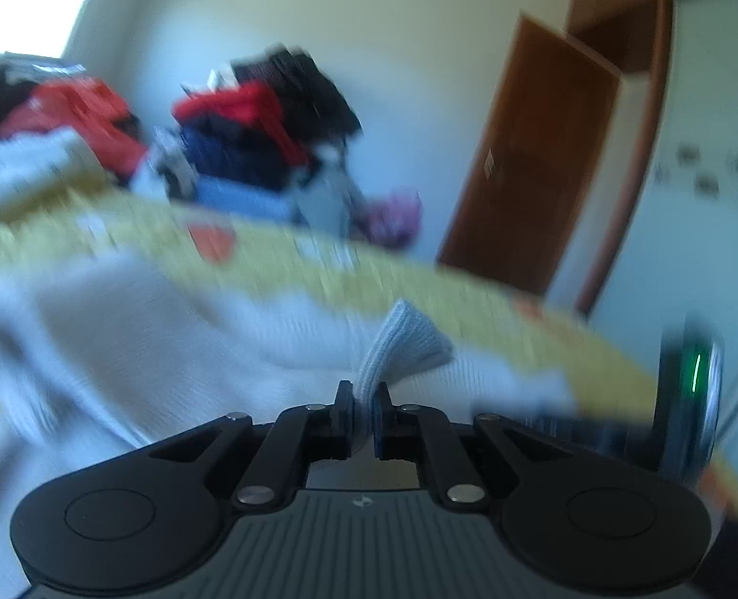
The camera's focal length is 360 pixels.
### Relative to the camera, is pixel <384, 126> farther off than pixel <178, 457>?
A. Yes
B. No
A

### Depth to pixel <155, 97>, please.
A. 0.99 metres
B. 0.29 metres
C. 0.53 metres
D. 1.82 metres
D

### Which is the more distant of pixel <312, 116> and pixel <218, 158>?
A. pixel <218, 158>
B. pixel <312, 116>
B

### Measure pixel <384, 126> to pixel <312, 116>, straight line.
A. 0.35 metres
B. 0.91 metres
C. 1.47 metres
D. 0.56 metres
D

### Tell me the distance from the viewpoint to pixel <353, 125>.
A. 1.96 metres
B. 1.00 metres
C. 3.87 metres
A

